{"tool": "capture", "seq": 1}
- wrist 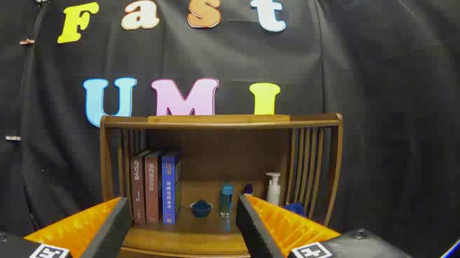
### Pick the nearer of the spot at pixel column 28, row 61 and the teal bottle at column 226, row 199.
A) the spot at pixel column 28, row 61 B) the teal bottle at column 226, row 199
B

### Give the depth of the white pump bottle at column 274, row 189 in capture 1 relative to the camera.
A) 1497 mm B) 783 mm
B

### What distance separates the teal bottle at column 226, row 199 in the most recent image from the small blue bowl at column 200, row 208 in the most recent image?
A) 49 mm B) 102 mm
B

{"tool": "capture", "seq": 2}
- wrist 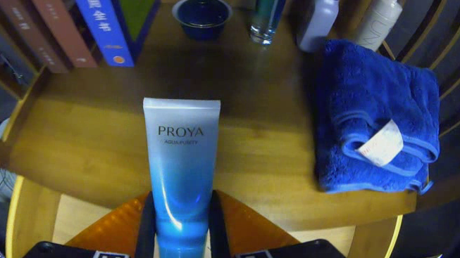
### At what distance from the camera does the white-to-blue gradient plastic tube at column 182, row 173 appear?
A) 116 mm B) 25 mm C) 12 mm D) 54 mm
A

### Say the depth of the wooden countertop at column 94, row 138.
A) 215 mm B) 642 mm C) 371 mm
A

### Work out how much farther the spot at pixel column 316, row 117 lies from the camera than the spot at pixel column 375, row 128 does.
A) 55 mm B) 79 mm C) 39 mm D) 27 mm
B

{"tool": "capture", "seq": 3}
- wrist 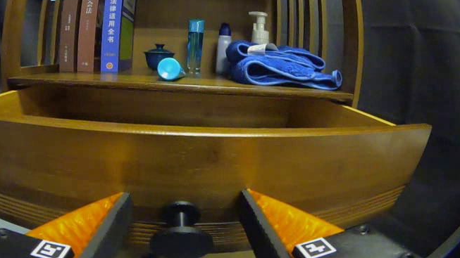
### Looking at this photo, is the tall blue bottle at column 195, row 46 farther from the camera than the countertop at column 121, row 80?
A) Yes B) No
A

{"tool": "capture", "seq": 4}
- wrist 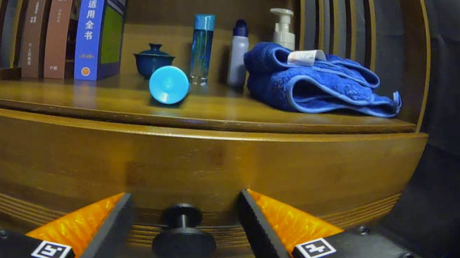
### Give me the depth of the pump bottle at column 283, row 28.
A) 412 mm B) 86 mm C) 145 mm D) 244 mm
A

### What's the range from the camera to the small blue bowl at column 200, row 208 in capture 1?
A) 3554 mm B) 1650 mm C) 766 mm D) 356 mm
C

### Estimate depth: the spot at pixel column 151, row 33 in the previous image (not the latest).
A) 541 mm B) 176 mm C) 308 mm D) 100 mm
A

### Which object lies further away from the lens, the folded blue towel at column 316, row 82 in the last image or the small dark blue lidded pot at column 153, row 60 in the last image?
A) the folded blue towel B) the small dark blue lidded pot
B

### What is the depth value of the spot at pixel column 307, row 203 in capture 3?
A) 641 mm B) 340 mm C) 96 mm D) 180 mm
D

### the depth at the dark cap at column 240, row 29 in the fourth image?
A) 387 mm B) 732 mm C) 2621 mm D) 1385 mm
A

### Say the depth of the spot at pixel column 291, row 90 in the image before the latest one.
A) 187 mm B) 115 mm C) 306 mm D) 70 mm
C

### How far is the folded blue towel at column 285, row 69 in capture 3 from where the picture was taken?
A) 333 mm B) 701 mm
A

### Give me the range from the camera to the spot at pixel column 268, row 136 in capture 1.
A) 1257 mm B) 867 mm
B

